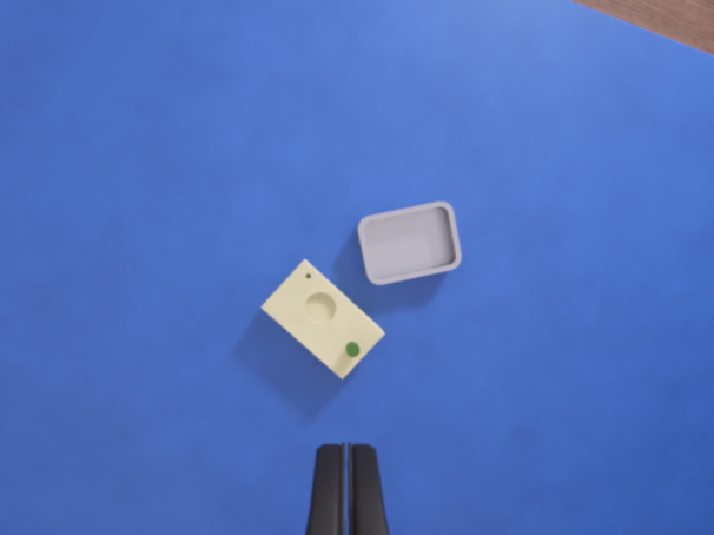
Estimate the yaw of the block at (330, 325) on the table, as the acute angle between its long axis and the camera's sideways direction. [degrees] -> 43 degrees
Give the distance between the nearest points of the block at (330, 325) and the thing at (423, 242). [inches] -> 1 inch
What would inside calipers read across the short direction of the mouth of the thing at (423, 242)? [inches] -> 2 inches
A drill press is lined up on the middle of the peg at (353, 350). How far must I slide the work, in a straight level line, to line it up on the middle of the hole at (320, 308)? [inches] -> 2 inches
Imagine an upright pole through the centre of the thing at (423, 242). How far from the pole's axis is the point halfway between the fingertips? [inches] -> 4 inches
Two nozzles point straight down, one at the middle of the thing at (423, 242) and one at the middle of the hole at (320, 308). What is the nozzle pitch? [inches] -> 4 inches
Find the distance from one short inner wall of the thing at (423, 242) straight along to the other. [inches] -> 3 inches
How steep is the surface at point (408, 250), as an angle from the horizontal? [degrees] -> 0 degrees
